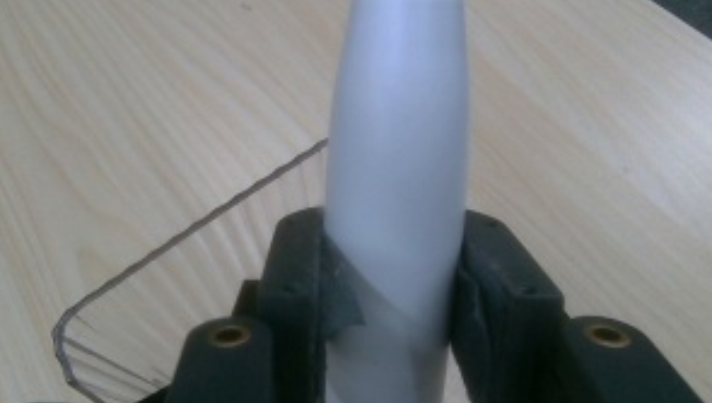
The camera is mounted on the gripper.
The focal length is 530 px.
From where this photo was taken, how far away is the white toothbrush located at (x=394, y=194) (m)? Number only.
Answer:
0.084
Distance from camera to pixel (x=162, y=300) minus distance to pixel (x=288, y=396): what is it (m)? Number only.
Answer:
0.155
From the camera, how far is pixel (x=570, y=254) (m)? Number only.
Answer:
0.245
Depth order question: does pixel (x=199, y=8) come after pixel (x=392, y=310) going away from the camera? Yes or no?
Answer:
yes
